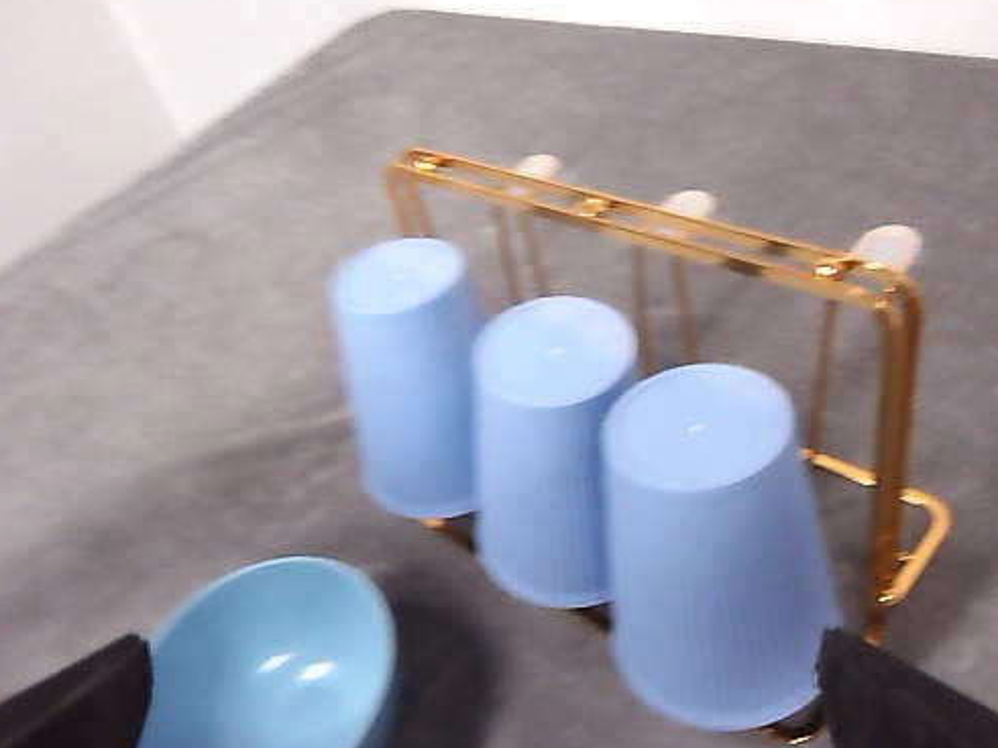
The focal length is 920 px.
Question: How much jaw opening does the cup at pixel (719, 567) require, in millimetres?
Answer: Approx. 67 mm.

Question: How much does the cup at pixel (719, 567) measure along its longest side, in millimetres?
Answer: Approx. 123 mm.

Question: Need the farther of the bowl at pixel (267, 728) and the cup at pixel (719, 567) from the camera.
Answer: The bowl.

